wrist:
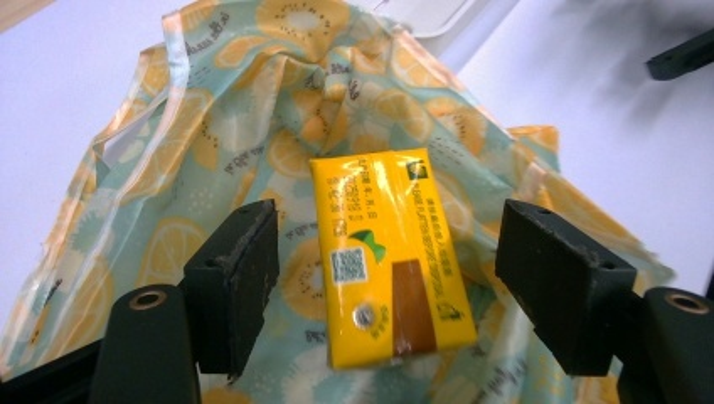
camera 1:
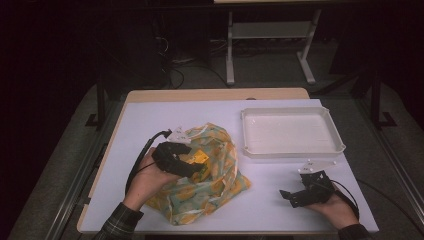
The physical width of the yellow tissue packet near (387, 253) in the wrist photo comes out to 1.8 inches.
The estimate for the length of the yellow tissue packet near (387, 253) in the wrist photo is 2.7 inches.
